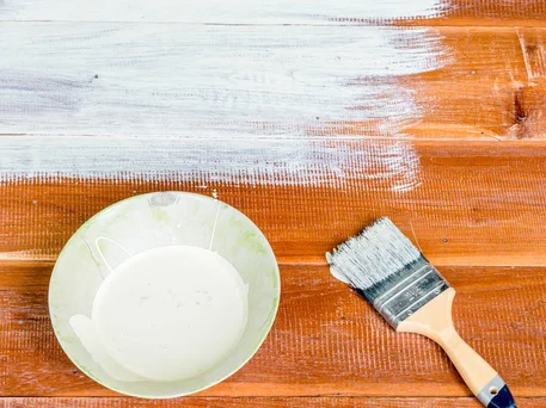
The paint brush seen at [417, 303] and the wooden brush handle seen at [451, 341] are 4.5 cm apart.
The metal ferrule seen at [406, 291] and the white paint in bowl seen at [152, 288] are 22.5 cm apart.
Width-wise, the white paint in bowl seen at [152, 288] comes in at 20.1 cm.
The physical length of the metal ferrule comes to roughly 6.4 cm.
